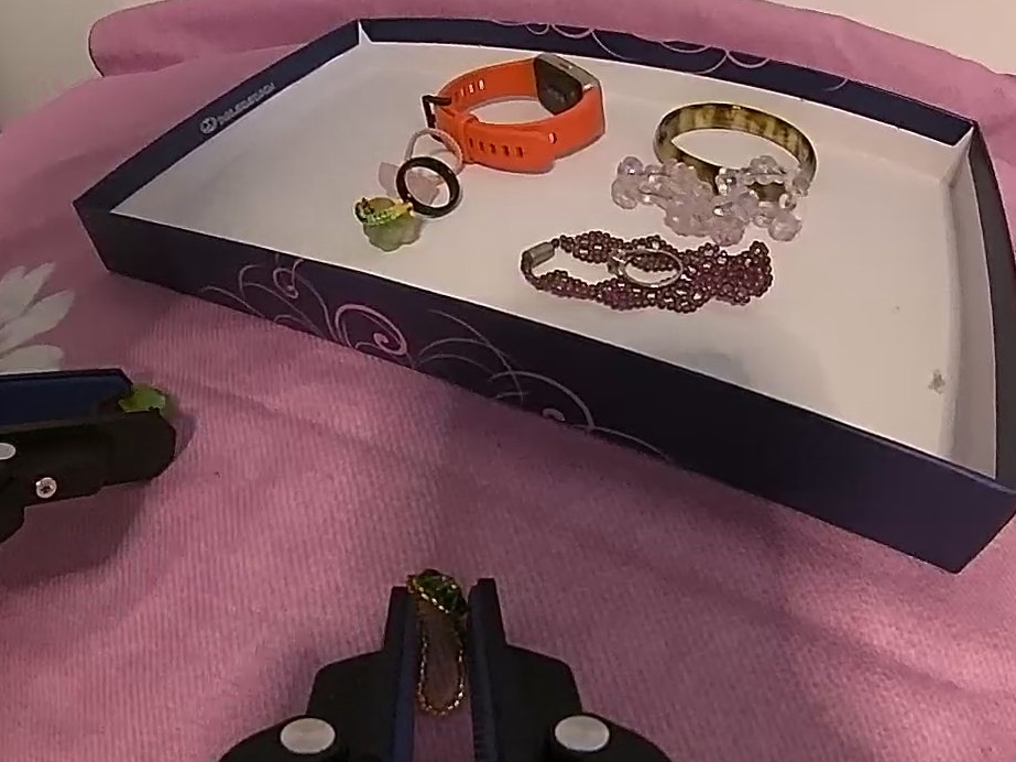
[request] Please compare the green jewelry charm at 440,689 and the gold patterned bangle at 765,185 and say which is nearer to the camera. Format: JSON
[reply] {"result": "green jewelry charm"}
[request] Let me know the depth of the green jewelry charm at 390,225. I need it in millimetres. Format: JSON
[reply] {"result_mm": 199}
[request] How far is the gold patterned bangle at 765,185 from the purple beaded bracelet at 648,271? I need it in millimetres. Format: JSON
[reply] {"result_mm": 54}
